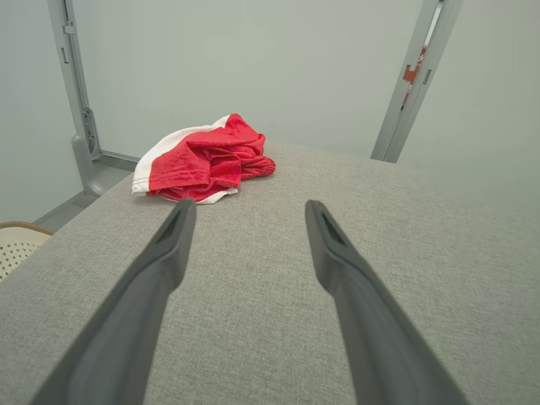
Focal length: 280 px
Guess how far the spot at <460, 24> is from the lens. 61.7cm
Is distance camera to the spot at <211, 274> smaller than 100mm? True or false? false
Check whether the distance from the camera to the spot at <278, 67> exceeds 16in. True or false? true
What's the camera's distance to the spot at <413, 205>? 36.7cm
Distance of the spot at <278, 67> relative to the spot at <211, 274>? 66.0cm
